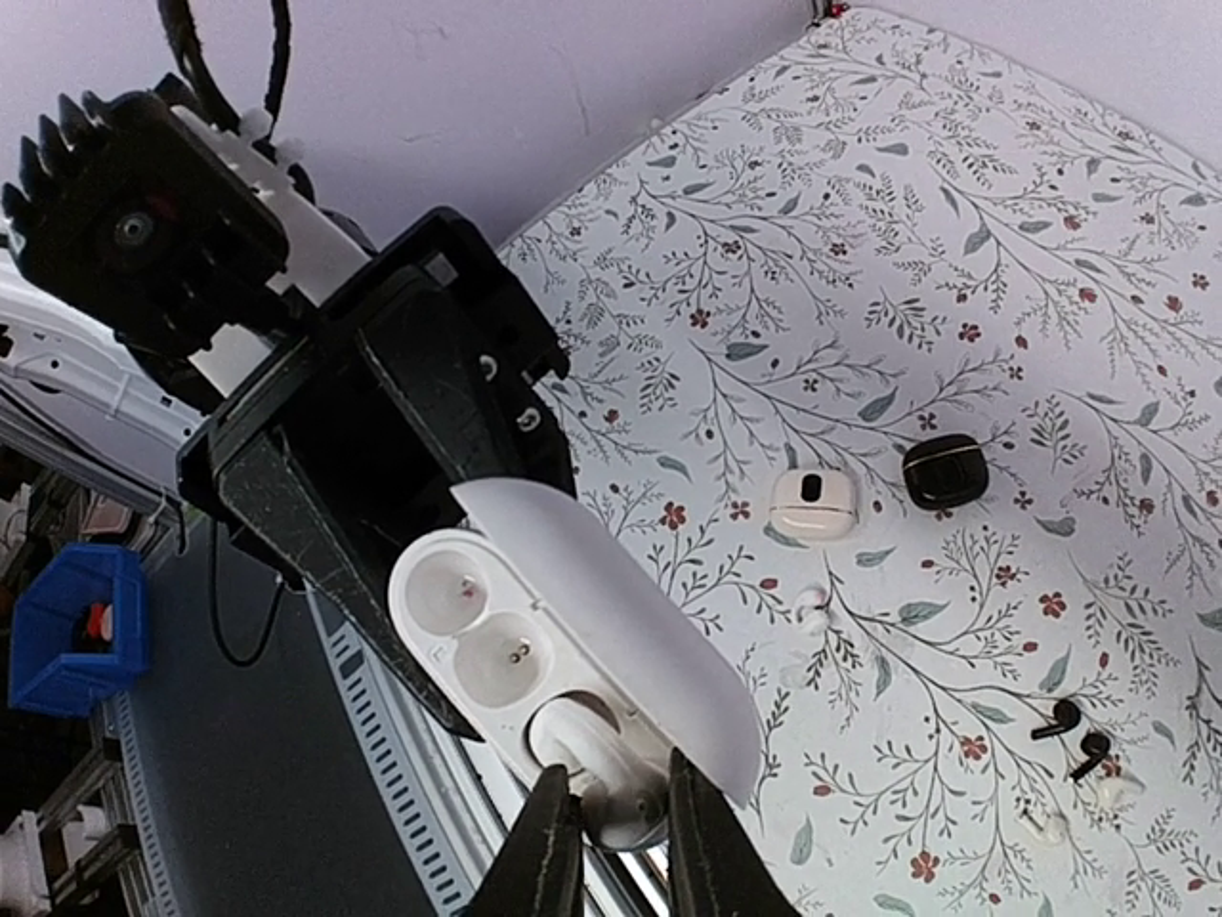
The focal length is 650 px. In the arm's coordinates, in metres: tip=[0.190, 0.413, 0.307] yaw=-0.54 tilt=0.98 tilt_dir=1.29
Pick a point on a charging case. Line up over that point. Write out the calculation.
Charging case: at (531, 686)
Going straight down, the gripper lands at: (622, 788)
Gap right in the picture ≈ -0.013 m
Gap up in the picture ≈ 0.017 m
Picture right, in the arm's axes = (cos(yaw), sin(yaw)) = (cos(-0.54), sin(-0.54)) = (0.858, -0.514)
Picture up, in the arm's axes = (-sin(yaw), cos(yaw)) = (0.514, 0.858)
Move = gap right × picture right + gap up × picture up = -0.013 × (0.858, -0.514) + 0.017 × (0.514, 0.858) = (-0.002, 0.021) m
Target = tip + move = (0.190, 0.413) + (-0.002, 0.021) = (0.188, 0.434) m
Distance to move = √((-0.002)² + 0.021²) = 0.021 m
Lined up before the move (within 0.02 m)? 0.021 ≥ 0.02, so no
